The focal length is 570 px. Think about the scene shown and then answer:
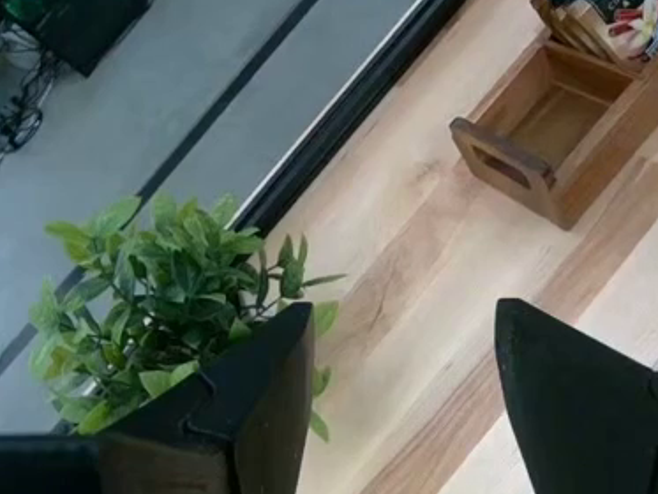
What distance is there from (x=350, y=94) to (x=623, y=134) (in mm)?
216

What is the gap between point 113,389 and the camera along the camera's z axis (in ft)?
1.00

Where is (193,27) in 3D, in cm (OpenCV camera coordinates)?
(-55.9, -90.8, 235.9)

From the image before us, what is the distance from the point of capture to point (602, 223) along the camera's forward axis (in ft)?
1.08

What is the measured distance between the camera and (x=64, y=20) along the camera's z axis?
8.040ft

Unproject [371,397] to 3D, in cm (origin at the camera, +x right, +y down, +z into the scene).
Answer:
(2.7, 9.4, 35.8)

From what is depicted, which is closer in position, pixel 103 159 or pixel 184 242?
pixel 184 242

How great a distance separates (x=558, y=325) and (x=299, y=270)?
246mm

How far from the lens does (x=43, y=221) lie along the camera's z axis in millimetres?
2338

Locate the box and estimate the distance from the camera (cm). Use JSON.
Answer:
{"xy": [635, 115], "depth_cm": 31.2}

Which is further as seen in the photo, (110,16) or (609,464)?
(110,16)

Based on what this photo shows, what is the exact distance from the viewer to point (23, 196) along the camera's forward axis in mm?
2483

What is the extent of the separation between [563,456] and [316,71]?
74.68 inches

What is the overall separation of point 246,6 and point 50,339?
2.18 m

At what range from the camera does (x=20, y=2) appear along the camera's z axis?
233.9 cm

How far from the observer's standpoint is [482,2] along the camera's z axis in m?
0.45

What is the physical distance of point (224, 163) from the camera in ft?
6.31

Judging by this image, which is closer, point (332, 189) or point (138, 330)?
point (138, 330)
